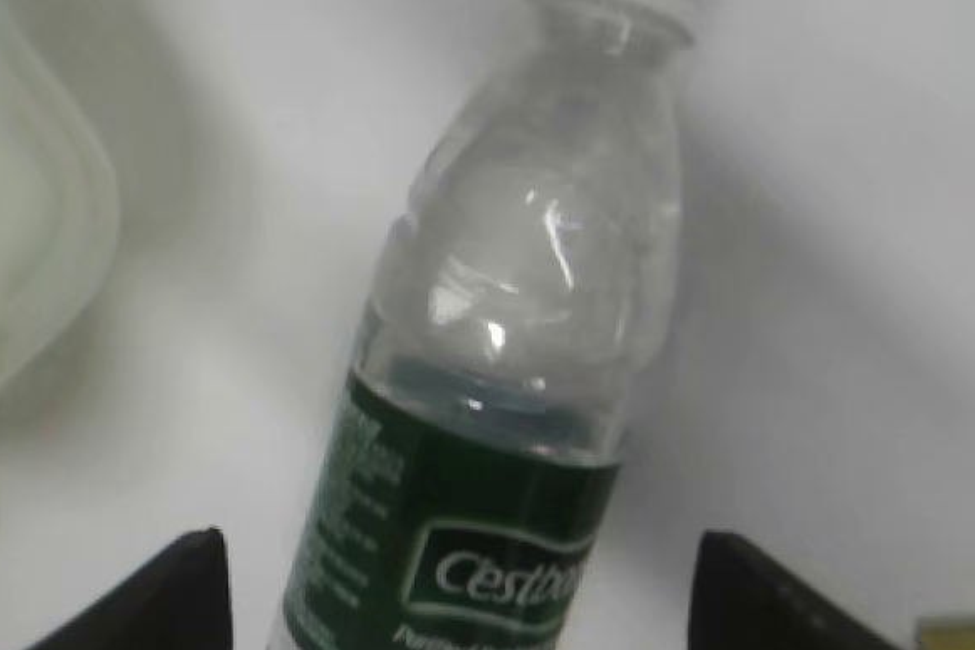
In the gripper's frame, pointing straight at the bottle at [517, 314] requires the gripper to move up.
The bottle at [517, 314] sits 7 cm from the gripper's fingertips.
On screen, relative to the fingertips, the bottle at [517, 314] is higher.
